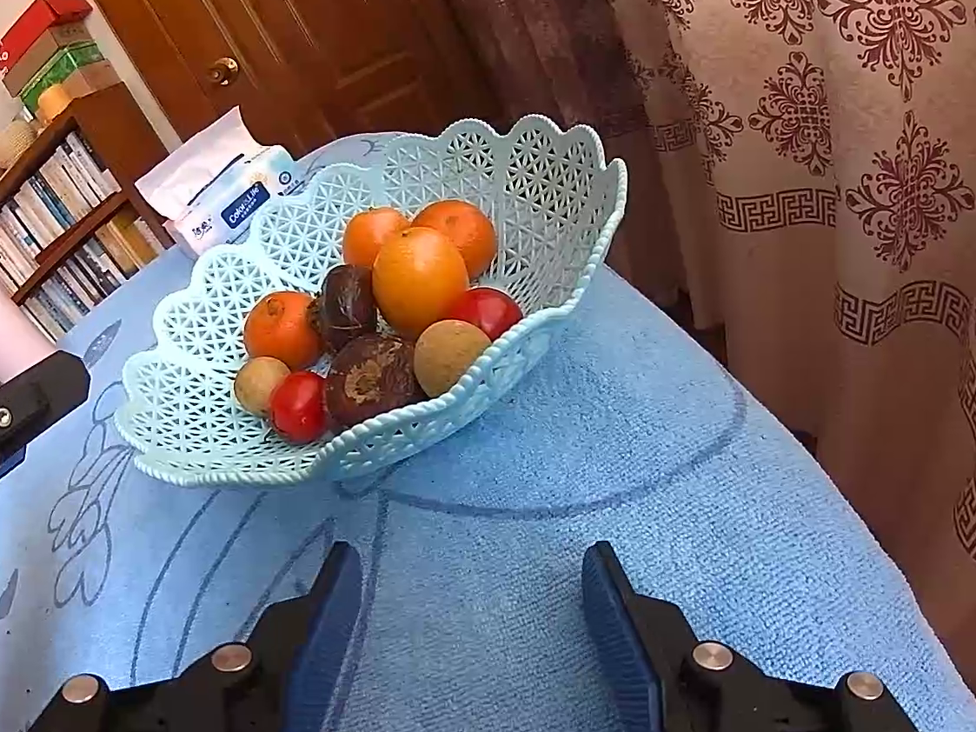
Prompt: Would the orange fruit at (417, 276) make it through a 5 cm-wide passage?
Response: yes

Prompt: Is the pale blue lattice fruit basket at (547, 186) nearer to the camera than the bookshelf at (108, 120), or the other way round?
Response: pale blue lattice fruit basket

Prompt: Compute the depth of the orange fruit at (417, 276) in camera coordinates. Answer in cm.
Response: 18.6

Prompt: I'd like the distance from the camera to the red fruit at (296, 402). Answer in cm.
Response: 18.8

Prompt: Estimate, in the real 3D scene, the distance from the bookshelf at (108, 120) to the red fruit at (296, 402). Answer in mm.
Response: 1244

